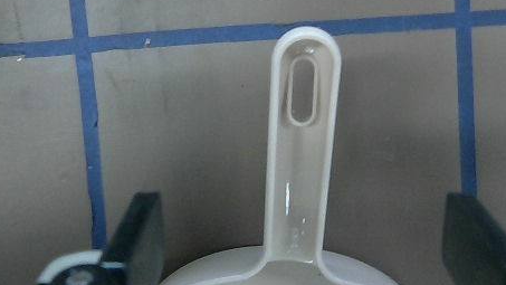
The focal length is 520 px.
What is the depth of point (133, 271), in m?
0.12
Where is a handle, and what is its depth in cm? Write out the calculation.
Location: (306, 54)
Endpoints: (295, 259), (308, 27)
Size in pixels = √((308 - 295)² + (259 - 27)²) = 232 px
Actual size ≈ 14.6 cm
Depth = focal length × actual size / size in pixels = 520 × 14.6 / 232 = 32.7 cm
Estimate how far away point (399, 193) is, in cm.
32.2
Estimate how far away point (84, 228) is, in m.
0.33
